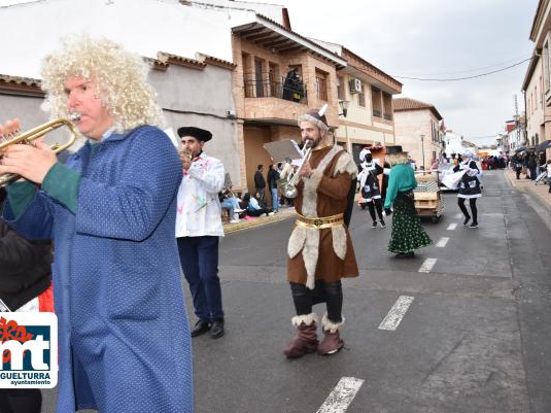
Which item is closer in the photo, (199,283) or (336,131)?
(199,283)

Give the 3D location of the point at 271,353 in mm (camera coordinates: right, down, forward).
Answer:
(-35, 1268, 4285)

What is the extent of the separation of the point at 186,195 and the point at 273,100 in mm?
16009

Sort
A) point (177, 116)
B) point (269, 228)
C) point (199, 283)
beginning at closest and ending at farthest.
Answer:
point (199, 283), point (269, 228), point (177, 116)

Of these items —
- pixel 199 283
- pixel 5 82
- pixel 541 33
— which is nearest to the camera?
pixel 199 283

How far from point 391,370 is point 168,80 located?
47.3ft

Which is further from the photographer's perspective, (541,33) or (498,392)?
(541,33)

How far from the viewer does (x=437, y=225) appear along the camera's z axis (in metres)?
12.3

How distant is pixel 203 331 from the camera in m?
4.85

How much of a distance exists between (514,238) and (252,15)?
13.3 meters

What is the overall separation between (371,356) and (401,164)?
5035mm

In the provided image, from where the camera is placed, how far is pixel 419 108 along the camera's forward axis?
56630 millimetres

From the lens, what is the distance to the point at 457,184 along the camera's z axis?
12.0m

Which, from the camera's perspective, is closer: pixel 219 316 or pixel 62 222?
pixel 62 222

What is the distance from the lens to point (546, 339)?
436 centimetres

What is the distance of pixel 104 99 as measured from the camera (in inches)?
69.4

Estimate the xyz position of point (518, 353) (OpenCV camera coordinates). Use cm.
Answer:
(197, 120, 407)

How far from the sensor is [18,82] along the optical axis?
11.8m

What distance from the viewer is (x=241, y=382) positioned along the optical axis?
374 cm

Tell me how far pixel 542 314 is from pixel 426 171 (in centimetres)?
1116

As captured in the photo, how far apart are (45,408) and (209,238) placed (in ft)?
6.32

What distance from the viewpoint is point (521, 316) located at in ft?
16.4

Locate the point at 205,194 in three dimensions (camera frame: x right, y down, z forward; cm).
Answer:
(-67, -12, 476)
